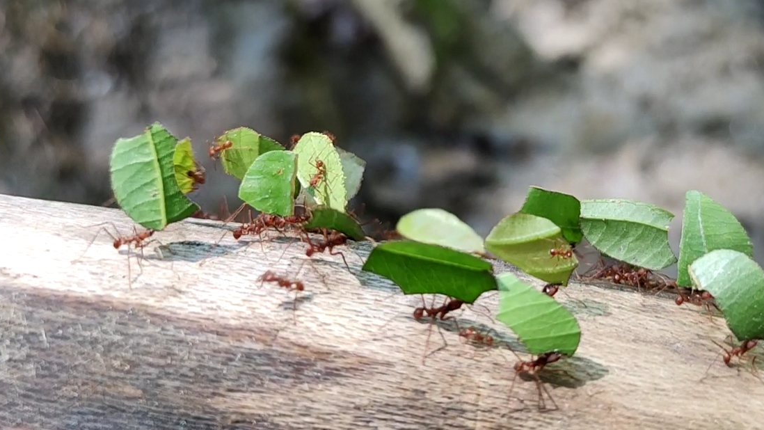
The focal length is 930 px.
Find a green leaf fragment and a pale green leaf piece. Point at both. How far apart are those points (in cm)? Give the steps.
Green leaf fragment: pixel (432, 269), depth ~ 9.9 cm
Pale green leaf piece: pixel (148, 179), depth ~ 11.3 cm
Offset in the image plane ~ 3.6 cm
Depth offset = 11.3 - 9.9 = 1.4 cm
Distance = sqrt(offset in the image plane**2 + depth offset**2) = sqrt(3.6**2 + 1.4**2) = 3.9 cm
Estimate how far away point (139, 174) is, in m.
0.113
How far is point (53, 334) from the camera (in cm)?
9.9
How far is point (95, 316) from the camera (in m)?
0.101
